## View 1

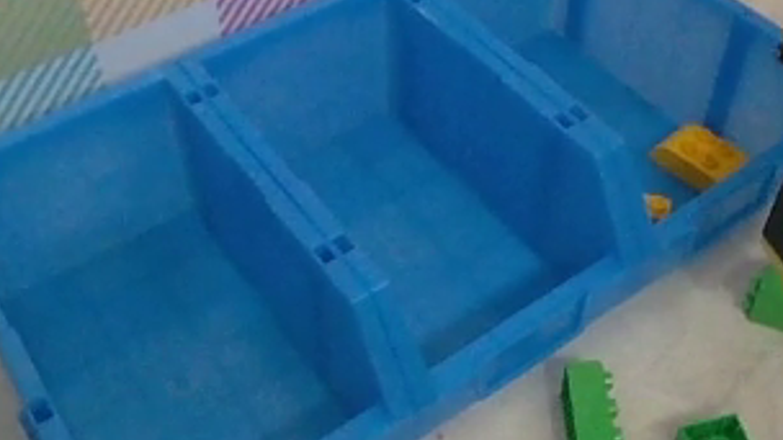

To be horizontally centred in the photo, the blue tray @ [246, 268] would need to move right.
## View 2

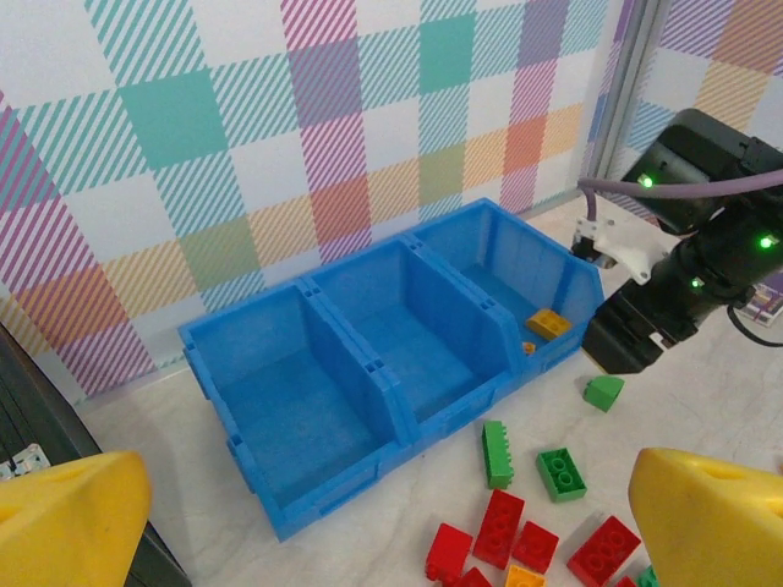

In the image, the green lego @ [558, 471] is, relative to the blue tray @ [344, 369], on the right.
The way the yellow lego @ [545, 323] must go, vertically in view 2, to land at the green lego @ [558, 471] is down.
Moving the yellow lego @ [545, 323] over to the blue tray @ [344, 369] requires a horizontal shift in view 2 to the left.
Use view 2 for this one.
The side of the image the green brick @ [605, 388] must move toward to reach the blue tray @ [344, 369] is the left.
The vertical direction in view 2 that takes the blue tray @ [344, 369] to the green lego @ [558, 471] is down.
